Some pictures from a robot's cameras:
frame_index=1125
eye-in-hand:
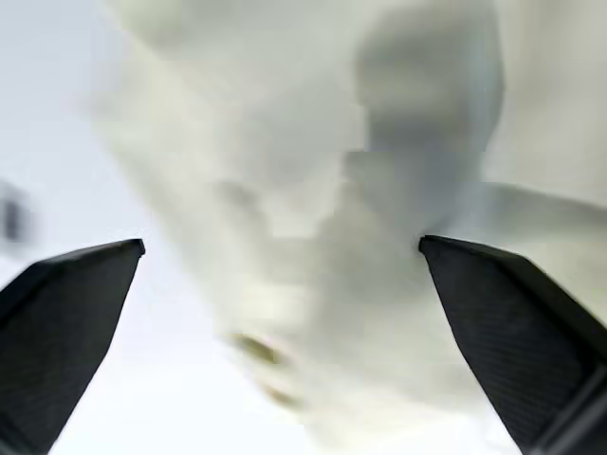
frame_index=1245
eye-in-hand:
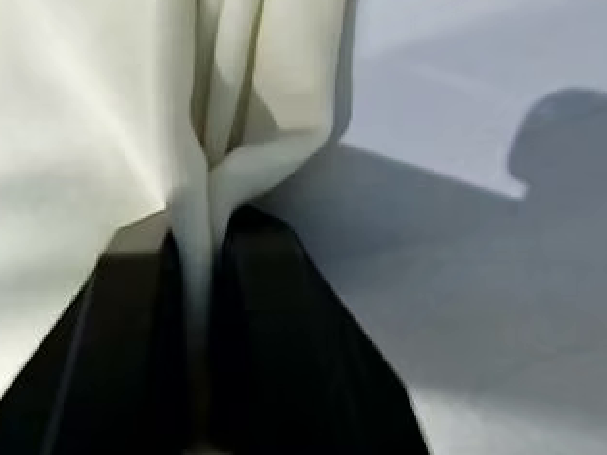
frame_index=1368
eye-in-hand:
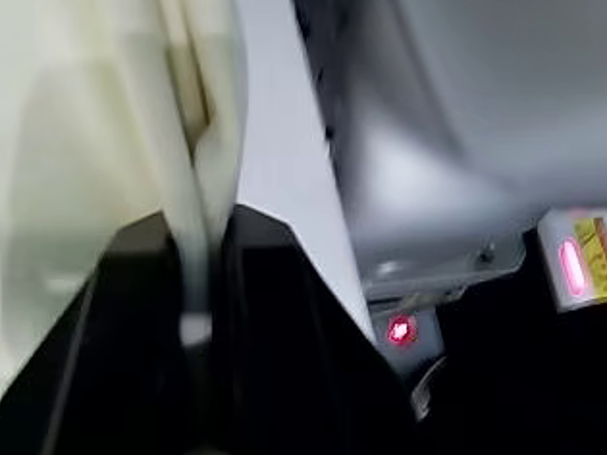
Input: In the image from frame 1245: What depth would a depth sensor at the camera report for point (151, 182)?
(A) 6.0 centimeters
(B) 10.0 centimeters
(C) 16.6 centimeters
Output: (B)
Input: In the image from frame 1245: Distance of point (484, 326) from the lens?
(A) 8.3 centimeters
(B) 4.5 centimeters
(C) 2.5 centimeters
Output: (A)
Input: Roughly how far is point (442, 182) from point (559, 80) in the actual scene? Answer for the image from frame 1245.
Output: 2.0 centimeters
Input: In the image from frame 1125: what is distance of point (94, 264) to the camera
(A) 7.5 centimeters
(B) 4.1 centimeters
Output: (A)
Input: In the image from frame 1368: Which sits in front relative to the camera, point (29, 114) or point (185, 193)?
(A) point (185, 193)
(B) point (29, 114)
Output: (A)
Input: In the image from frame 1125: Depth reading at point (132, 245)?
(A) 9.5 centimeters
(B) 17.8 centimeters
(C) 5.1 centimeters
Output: (A)
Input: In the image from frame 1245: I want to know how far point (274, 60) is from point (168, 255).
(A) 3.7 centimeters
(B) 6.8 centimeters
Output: (A)
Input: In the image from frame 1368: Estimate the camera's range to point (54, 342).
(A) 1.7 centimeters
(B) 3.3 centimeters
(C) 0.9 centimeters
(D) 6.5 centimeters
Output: (D)
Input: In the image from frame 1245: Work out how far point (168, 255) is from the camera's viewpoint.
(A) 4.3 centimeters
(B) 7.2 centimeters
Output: (B)
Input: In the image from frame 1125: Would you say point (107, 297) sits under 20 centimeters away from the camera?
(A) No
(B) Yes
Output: (B)
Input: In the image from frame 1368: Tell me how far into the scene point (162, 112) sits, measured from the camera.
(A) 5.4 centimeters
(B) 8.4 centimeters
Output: (B)
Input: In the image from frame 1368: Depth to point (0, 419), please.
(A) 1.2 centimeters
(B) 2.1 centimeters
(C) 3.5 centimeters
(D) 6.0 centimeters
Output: (D)
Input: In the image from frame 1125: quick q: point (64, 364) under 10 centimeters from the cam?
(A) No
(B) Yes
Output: (B)
